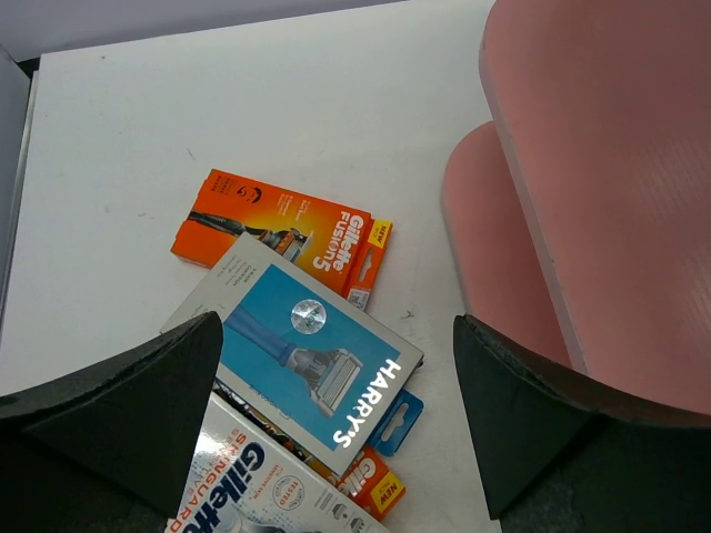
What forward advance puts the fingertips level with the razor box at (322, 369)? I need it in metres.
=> 0.075m
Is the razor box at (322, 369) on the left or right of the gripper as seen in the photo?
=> Left
